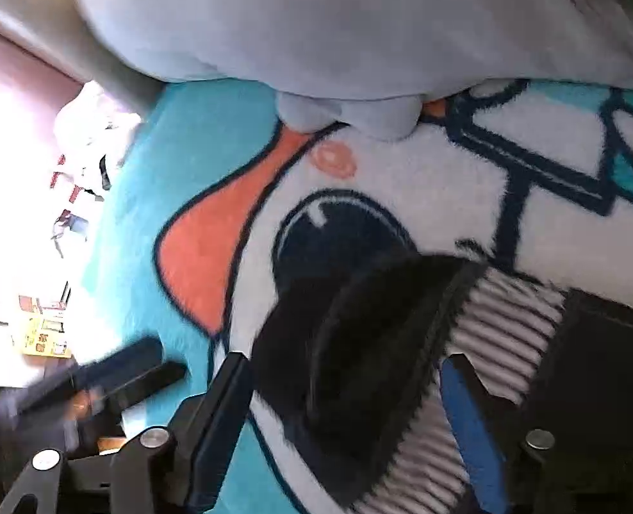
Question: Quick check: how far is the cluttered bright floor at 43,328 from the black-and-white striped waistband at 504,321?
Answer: 191.2 cm

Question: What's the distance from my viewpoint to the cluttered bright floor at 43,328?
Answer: 147.1 cm

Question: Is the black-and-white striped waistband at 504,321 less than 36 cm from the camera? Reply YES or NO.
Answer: YES

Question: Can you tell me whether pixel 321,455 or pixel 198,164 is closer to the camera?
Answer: pixel 321,455

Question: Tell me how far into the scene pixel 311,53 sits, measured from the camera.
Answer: 18.2 cm

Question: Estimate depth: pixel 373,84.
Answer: 19.9 cm

